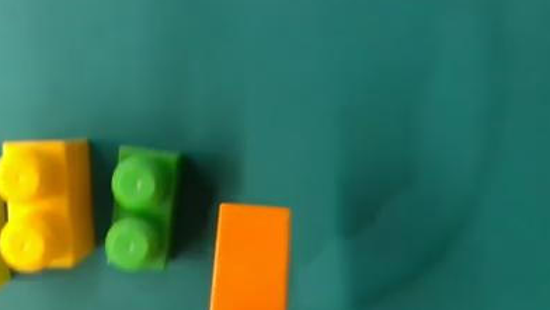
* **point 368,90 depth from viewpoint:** 0.34 metres
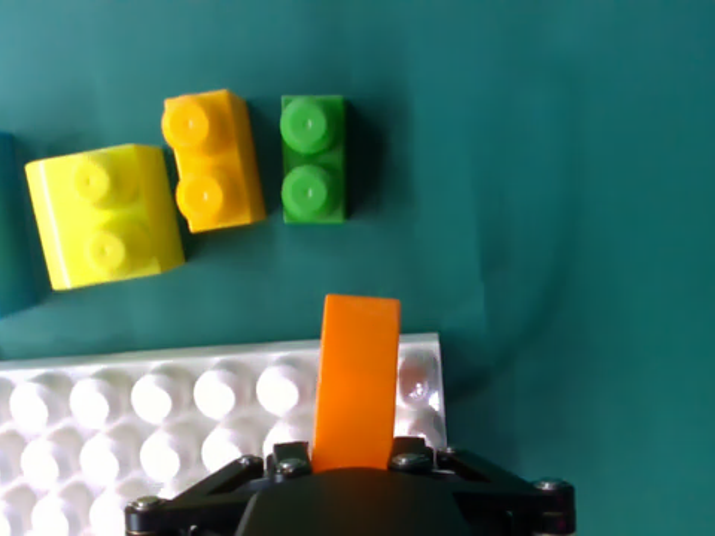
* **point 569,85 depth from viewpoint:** 0.34 metres
